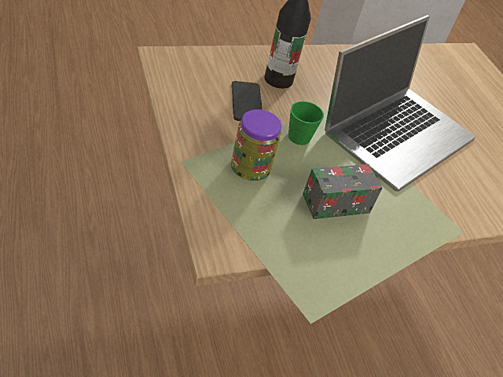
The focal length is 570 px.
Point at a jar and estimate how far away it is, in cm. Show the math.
Pixel: (256, 144)
Edges: (246, 178), (265, 111)
Span in the image = √((265 − 246)² + (178 − 111)²) = 70 px
Real span ≈ 14.4 cm
Depth = focal length × real span ÷ span in the image = 570 × 14.4 ÷ 70 = 117.3 cm
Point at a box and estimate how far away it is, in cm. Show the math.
Pixel: (341, 191)
Edges: (302, 194), (381, 186)
Span in the image = √((381 − 302)² + (194 − 186)²) = 79 px
Real span ≈ 16.1 cm
Depth = focal length × real span ÷ span in the image = 570 × 16.1 ÷ 79 = 116.2 cm
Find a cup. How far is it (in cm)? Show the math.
Pixel: (300, 128)
Edges: (304, 144), (308, 102)
Span in the image = √((308 − 304)² + (144 − 102)²) = 42 px
Real span ≈ 9.7 cm
Depth = focal length × real span ÷ span in the image = 570 × 9.7 ÷ 42 = 131.6 cm
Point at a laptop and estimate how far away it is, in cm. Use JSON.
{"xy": [390, 109], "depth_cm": 144.1}
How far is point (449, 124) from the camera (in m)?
1.443
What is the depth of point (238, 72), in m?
1.457
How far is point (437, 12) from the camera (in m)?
2.216
